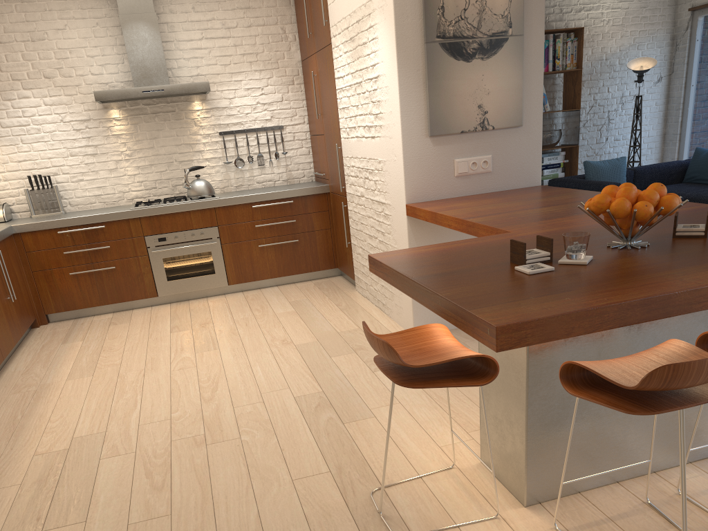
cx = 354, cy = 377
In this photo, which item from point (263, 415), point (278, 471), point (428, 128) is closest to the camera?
point (278, 471)

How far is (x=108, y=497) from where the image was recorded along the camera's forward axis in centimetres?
271

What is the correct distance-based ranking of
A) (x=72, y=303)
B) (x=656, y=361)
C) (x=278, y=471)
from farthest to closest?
(x=72, y=303)
(x=278, y=471)
(x=656, y=361)

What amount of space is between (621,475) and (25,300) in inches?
196

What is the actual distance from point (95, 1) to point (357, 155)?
286cm

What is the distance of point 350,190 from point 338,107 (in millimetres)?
670

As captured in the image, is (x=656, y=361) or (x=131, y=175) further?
(x=131, y=175)

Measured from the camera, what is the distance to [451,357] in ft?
6.67

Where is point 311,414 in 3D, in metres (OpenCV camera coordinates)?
(-0.23, 0.20, 3.29)

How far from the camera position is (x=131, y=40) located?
525cm

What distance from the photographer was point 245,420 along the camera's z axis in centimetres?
331

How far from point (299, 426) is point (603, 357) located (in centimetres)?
158

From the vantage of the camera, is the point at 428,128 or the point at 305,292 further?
the point at 305,292

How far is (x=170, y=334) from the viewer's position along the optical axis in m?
4.94

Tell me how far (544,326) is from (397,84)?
267cm

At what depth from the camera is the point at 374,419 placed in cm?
316

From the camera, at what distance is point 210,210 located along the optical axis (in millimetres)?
5643

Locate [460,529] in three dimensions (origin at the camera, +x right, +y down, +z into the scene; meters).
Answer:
(0.40, 0.57, 2.26)

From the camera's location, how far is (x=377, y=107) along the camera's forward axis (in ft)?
13.5

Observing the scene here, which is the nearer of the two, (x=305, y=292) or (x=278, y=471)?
(x=278, y=471)

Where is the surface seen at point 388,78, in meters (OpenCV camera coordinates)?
(0.22, -1.88, 3.79)

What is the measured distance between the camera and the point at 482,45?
370cm

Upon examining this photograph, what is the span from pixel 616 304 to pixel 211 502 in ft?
5.88
